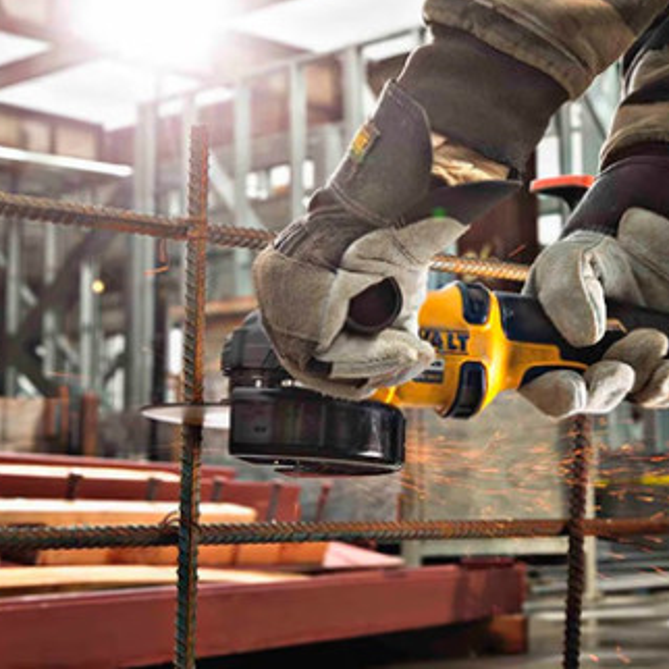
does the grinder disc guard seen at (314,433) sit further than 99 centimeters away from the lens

Yes

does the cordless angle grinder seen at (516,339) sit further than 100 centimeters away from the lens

Yes

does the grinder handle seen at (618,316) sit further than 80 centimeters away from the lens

Yes

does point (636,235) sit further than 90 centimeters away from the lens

Yes

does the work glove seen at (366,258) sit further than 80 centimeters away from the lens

Yes

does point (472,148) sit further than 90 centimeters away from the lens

Yes

